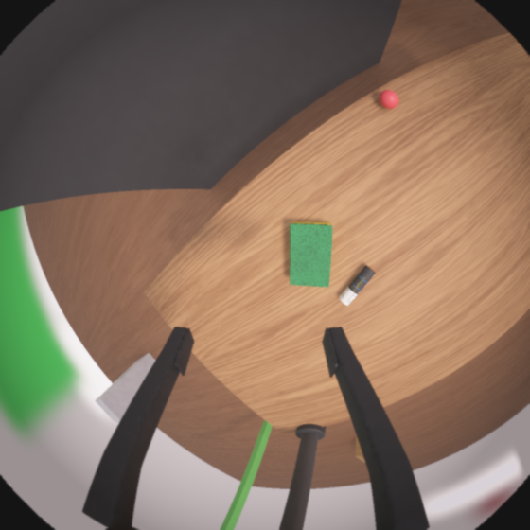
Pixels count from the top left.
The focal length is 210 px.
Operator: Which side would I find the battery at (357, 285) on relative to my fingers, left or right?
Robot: Right, that's it.
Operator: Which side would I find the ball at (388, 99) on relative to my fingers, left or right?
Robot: Right, that's it.
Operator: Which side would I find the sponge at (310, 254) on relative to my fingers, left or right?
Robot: Right, that's it.
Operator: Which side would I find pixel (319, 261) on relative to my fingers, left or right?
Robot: Right, that's it.
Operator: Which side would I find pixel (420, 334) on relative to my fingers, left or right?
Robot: Right, that's it.
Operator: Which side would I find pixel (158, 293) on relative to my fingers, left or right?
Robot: Left, that's it.
